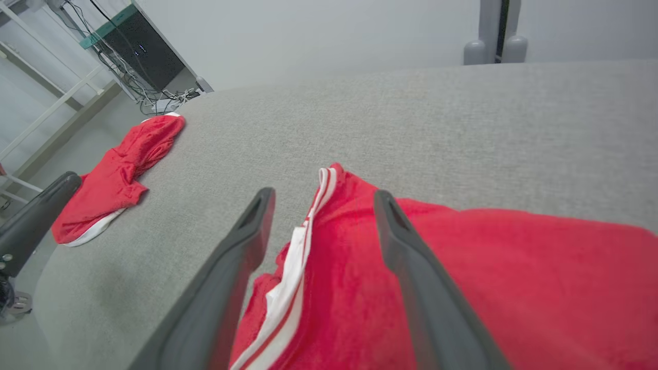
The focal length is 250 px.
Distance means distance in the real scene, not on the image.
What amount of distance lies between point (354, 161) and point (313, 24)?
0.526 metres

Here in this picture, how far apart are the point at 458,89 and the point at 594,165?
0.461ft

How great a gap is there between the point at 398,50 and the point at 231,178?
19.46 inches

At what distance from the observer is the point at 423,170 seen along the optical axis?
214 millimetres

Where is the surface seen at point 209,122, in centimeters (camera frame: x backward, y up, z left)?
(-43.5, 10.4, 20.5)

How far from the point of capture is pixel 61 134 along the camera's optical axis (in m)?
2.308

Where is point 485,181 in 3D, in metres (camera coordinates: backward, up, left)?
(-0.189, 0.000, -0.120)

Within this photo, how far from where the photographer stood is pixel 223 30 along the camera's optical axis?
0.755m

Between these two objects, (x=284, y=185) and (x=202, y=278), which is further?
(x=284, y=185)

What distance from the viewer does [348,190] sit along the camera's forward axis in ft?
0.652

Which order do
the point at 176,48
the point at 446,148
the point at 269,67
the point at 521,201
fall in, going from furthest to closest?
1. the point at 176,48
2. the point at 269,67
3. the point at 446,148
4. the point at 521,201

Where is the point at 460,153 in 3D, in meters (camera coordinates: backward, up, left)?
(-0.212, 0.024, -0.113)

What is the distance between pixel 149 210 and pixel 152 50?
2.040 meters

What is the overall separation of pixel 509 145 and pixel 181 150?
17.09 inches

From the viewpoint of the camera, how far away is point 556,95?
8.54 inches

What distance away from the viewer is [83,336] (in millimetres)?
258

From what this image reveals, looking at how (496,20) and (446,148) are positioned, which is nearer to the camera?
(446,148)

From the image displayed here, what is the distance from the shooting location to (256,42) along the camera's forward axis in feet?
2.433

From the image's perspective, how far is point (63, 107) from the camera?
2.441 metres

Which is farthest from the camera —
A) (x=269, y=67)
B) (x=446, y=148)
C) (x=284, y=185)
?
(x=269, y=67)

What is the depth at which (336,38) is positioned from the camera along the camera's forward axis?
621 millimetres

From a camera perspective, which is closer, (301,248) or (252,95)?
(301,248)

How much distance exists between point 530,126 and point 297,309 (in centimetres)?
23.1
